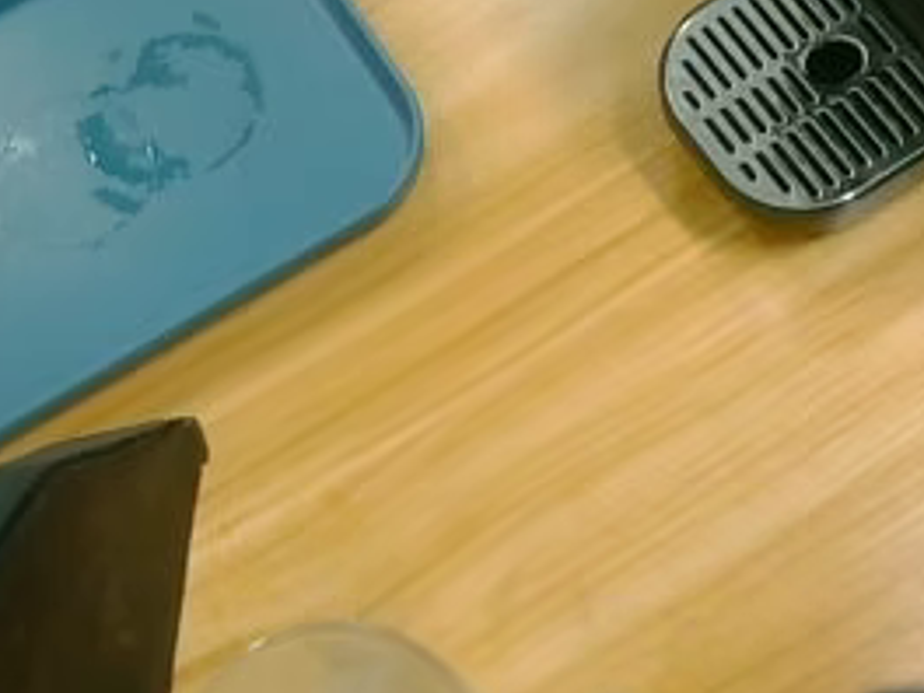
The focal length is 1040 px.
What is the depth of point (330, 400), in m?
0.335
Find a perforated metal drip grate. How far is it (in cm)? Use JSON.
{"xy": [799, 92], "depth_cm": 32.5}
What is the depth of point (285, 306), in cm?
34.4
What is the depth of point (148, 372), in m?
0.340
